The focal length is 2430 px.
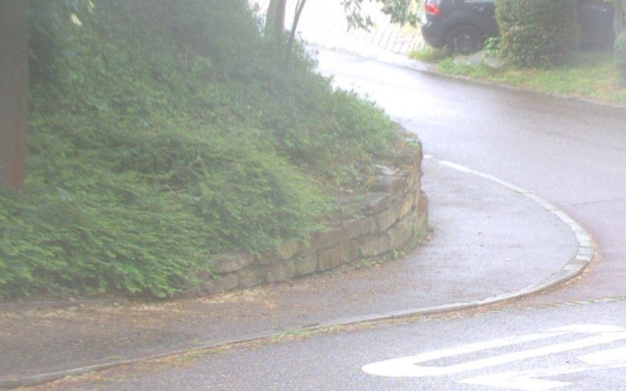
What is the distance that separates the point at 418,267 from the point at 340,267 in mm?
1487

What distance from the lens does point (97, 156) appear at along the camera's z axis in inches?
798

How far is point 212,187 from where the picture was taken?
64.8 ft

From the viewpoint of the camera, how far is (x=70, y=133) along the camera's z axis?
20.5m

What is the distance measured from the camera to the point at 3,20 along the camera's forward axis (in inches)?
806

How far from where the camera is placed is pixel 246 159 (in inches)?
797

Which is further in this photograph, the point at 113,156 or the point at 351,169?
the point at 351,169

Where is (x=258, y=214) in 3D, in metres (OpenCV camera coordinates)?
(-0.44, 0.15, 19.52)

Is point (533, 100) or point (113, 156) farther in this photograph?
point (533, 100)

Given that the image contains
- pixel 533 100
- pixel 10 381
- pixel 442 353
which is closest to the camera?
pixel 10 381

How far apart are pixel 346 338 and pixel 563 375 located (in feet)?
6.54

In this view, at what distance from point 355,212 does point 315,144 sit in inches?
59.2

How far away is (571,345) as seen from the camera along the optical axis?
55.8 ft

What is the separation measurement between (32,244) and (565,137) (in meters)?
15.7

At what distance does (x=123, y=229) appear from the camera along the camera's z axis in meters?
17.9

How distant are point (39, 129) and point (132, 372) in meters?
3.31

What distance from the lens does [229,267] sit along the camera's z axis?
18844 mm

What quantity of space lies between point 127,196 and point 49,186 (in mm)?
1405

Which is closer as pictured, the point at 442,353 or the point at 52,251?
the point at 442,353

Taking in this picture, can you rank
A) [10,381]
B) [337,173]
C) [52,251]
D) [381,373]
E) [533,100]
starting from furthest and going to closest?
[533,100] → [337,173] → [52,251] → [381,373] → [10,381]

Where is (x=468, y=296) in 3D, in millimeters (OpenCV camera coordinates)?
(1269, 816, 19781)

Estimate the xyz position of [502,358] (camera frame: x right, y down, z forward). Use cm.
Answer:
(124, 106, 1586)

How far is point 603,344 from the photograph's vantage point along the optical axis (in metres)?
17.1
